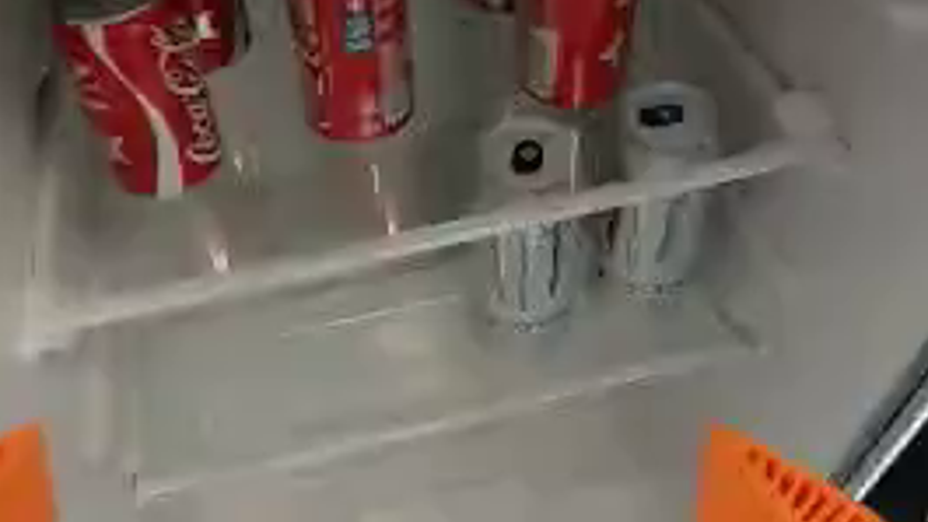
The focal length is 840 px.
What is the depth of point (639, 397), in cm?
66.4
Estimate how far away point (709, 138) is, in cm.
44.3
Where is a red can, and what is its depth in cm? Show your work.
Pixel: (124, 36)
Edges: (83, 100), (193, 54)
Size in the image = sqrt((193 - 83)**2 + (100 - 54)**2) = 119 px
Physical size ~ 5.2 cm
Depth = focal length * physical size / size in the image = 840 * 5.2 / 119 = 36.7 cm
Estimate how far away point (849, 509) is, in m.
0.148
